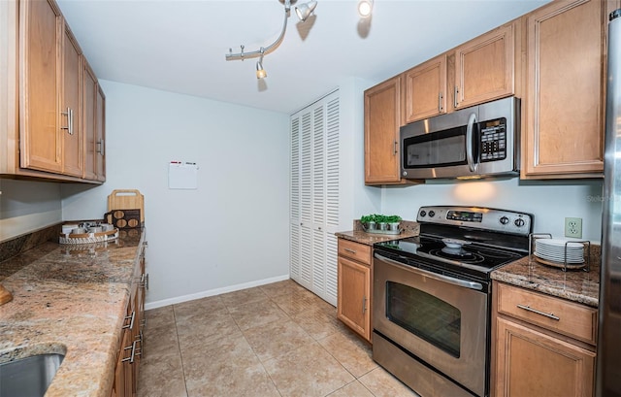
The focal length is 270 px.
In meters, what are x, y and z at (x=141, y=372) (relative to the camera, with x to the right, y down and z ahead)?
(-1.20, 1.24, 1.89)

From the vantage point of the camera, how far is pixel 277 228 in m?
3.71

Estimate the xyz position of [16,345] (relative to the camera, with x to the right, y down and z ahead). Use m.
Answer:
(-0.77, 0.38, 0.69)

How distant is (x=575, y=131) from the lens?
4.35ft

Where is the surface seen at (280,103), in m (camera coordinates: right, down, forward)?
(-0.37, -1.17, 3.28)

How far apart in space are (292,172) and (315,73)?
1.50 m

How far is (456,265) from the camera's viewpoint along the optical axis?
1.47m

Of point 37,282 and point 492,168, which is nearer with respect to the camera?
point 37,282

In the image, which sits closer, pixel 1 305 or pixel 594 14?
pixel 1 305

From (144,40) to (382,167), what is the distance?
211 centimetres

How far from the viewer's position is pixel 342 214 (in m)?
2.70

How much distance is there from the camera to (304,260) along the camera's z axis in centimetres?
346

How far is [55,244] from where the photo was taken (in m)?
1.93

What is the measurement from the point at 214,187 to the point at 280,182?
89cm

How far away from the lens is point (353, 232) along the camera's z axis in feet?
8.10

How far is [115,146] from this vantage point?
271 centimetres

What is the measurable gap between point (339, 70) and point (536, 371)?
7.92 feet

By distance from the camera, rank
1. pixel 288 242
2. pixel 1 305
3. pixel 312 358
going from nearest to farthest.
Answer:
1. pixel 1 305
2. pixel 312 358
3. pixel 288 242

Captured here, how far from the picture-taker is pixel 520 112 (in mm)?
1530

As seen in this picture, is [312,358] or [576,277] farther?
[312,358]

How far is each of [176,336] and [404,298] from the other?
1969 millimetres

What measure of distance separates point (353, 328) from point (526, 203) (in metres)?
1.57

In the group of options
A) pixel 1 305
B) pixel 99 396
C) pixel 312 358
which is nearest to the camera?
pixel 99 396
